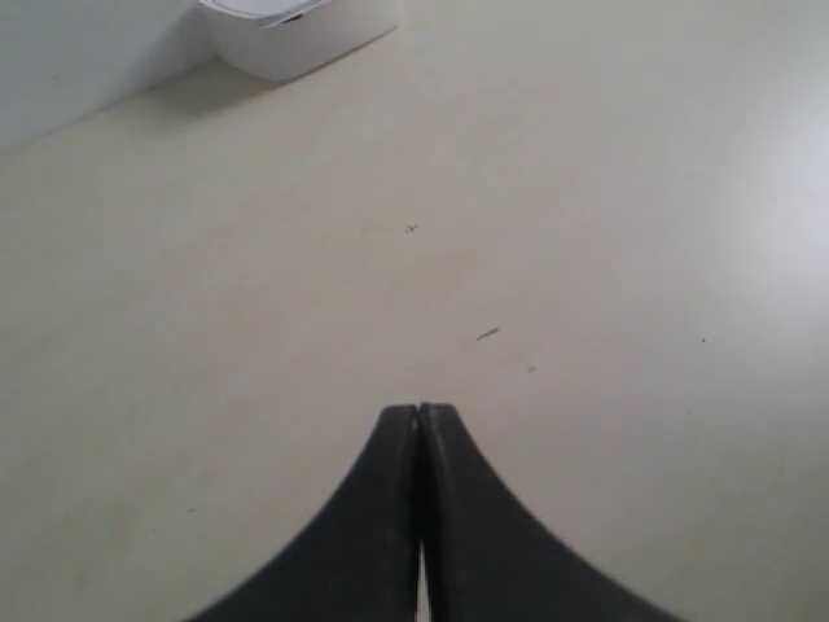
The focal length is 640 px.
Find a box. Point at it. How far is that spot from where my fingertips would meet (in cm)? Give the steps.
Where the fingertips would meet: pixel (420, 452), depth ≈ 12.0 cm
Box: pixel (298, 25), depth ≈ 57.6 cm
Ahead = object depth − fingertip depth = 57.6 − 12.0 = 45.6 cm
Right of the fingertips ≈ -10.4 cm
Down from the fingertips ≈ -26.3 cm
Total distance = √(ahead² + right² + down²) = √(45.6² + (-10.4)² + (-26.3)²) = 53.7 cm
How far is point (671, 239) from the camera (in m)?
0.368
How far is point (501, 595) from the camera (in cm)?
6.2
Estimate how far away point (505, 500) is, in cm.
8.4
